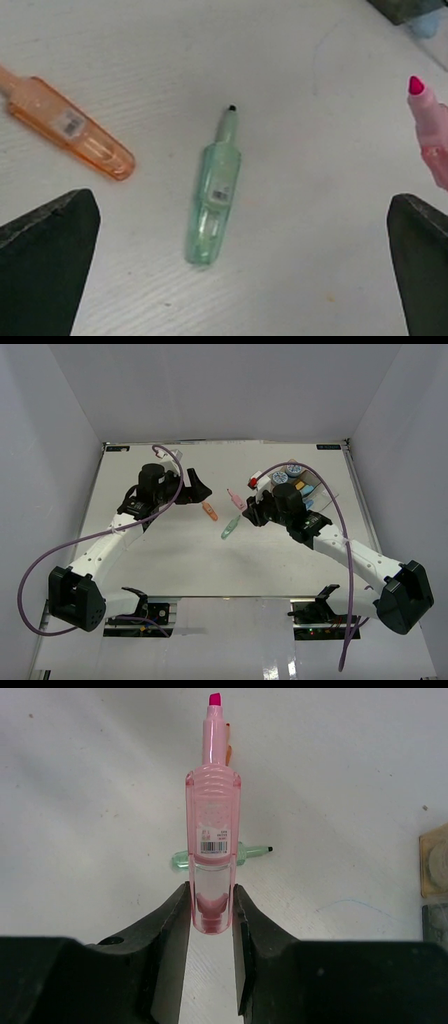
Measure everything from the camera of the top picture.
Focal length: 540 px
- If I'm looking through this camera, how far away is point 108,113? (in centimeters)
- approx. 35.6 centimeters
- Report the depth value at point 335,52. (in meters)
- approx. 0.459 meters
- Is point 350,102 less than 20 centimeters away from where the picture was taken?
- no
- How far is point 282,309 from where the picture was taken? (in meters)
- approx. 0.404 meters
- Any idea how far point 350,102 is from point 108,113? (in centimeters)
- approx. 21.5 centimeters
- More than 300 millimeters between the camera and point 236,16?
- yes
